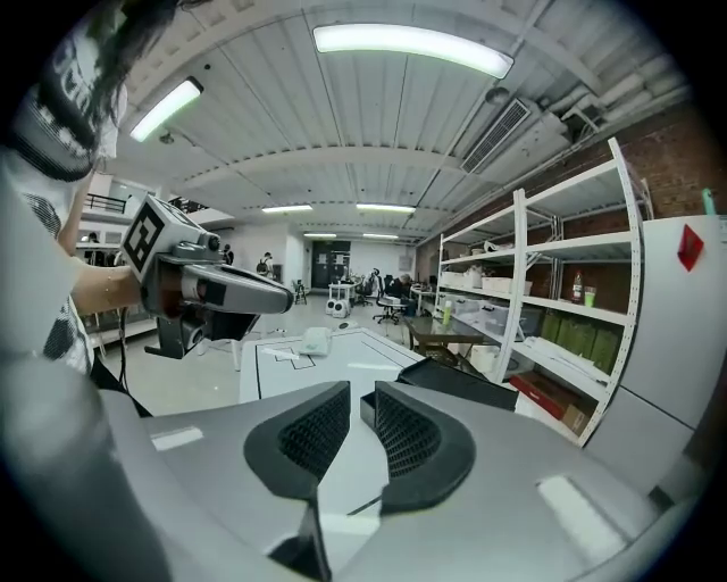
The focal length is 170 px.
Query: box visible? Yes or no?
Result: yes
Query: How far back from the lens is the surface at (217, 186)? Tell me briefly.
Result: The surface at (217, 186) lies at roughly 2.77 meters from the camera.
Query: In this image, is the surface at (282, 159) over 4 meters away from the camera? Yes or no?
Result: no
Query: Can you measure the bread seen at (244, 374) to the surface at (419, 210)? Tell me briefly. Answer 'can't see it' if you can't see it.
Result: can't see it
